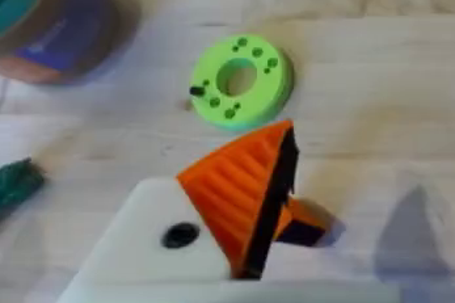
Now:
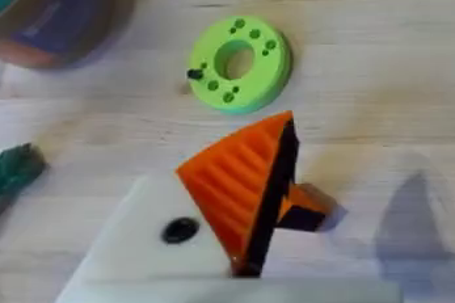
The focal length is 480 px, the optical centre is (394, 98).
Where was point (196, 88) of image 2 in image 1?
[197, 104]
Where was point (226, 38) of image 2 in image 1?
[228, 56]
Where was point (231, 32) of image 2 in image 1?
[234, 50]
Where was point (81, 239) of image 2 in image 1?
[78, 255]
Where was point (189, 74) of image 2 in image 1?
[191, 90]
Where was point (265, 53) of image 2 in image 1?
[267, 70]
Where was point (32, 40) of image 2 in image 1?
[36, 56]
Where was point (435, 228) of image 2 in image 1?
[434, 246]
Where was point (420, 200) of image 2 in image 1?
[419, 217]
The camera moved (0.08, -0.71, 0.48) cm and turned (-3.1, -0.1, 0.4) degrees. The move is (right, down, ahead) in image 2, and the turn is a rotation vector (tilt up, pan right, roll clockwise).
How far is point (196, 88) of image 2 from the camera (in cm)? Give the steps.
In image 1: (197, 104)
Lens distortion: small
Corrected for the turn = (197, 104) rotated by (3.1, 0.1, -0.4) degrees = (198, 79)
Parallax in y = 79 - 88 = -9 px, too small to triangulate
Depth ≈ 42.4 cm
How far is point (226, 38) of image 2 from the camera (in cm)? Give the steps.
In image 1: (228, 56)
Lens distortion: small
Corrected for the turn = (228, 56) rotated by (3.1, 0.1, -0.4) degrees = (228, 31)
Parallax in y = 31 - 38 = -7 px, too small to triangulate
Depth ≈ 43.4 cm
